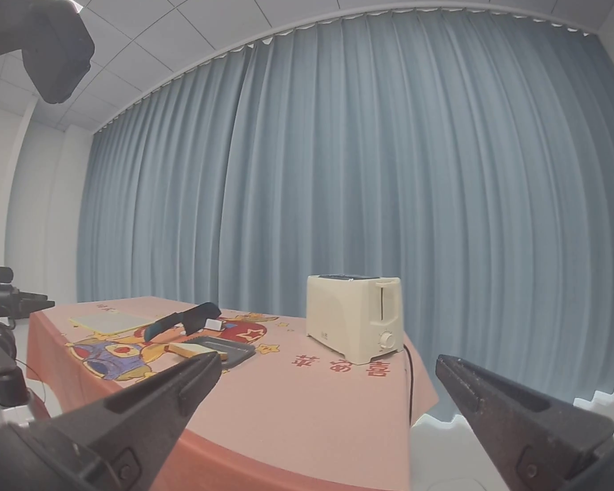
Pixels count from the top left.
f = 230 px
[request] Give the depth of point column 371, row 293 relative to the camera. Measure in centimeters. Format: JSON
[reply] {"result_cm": 41.5}
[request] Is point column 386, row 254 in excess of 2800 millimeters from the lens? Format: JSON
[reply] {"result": false}
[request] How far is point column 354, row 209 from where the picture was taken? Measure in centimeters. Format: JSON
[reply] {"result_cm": 123.9}
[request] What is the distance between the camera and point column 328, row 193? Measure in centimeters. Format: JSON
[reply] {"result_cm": 130.4}
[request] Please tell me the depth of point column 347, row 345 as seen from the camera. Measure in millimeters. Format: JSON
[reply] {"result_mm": 424}
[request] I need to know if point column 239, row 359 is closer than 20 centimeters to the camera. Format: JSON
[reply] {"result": false}
